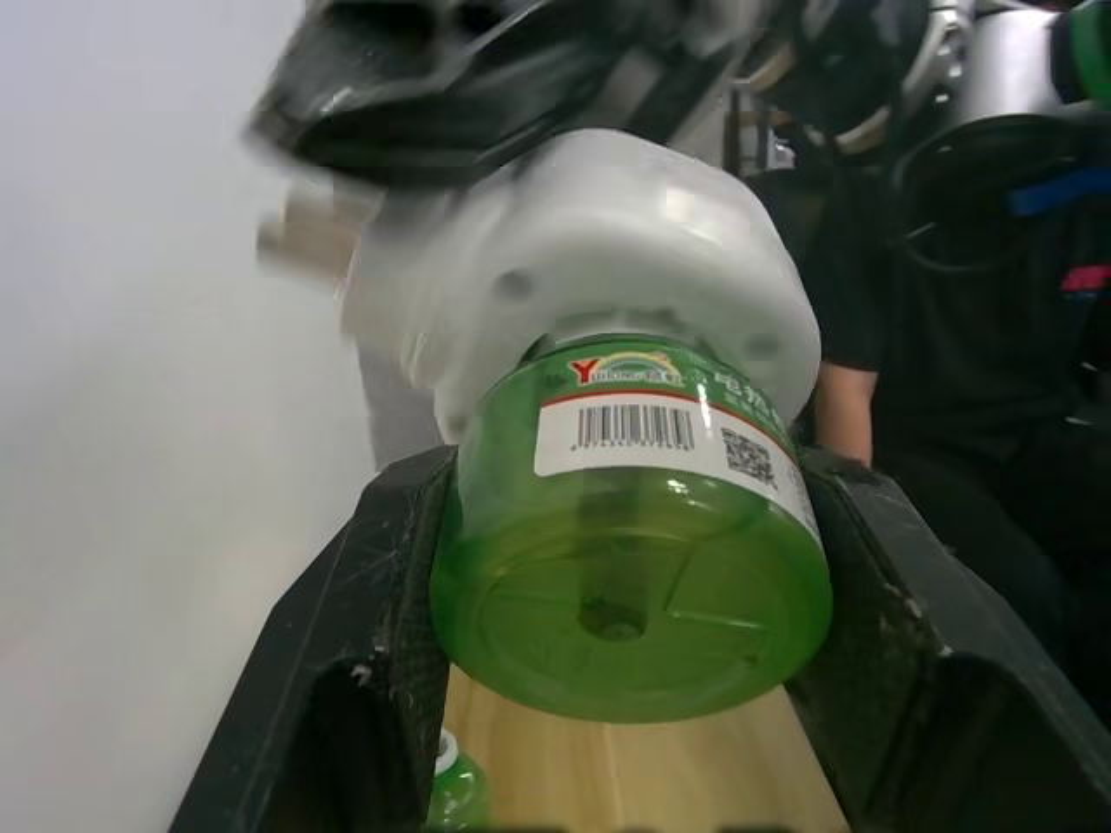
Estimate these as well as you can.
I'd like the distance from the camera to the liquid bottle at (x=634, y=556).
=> The liquid bottle at (x=634, y=556) sits about 6.4 centimeters away.
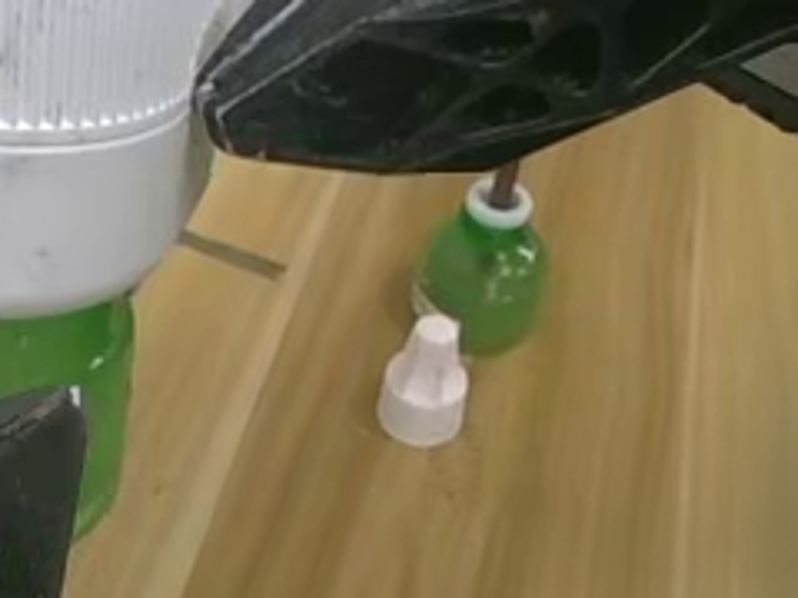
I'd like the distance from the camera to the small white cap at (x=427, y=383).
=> The small white cap at (x=427, y=383) sits about 40.9 centimeters away.
